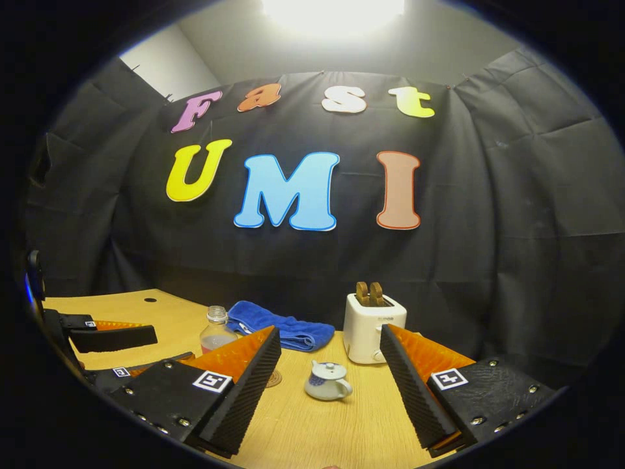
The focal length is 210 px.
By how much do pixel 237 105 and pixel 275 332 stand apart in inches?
41.43

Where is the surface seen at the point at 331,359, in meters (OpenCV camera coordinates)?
(0.040, 0.337, 0.411)

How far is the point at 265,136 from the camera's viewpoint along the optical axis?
72.1cm

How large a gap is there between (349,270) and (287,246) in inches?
8.35

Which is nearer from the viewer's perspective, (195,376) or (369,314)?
(195,376)

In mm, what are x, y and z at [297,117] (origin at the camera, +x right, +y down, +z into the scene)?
(-69, -544, 732)

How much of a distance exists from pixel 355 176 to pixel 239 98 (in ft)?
2.49

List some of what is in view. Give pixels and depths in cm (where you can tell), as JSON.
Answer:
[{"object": "pale wood-grain worktop", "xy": [327, 430]}, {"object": "blue towel", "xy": [282, 329]}, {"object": "teapot", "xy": [327, 381], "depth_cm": 25.4}, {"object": "toaster", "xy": [373, 329], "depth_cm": 37.7}]

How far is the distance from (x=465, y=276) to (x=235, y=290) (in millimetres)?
756

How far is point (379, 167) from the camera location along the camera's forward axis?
0.65m

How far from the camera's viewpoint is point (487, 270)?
447 millimetres

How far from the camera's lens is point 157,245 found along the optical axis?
2.238 feet

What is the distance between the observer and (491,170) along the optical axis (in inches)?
19.33

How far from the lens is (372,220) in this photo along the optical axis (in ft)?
2.08

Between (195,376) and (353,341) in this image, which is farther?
(353,341)

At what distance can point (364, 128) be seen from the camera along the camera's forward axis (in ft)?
2.28

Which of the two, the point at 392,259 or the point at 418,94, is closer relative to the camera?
the point at 392,259

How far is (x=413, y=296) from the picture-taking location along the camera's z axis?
0.59 metres
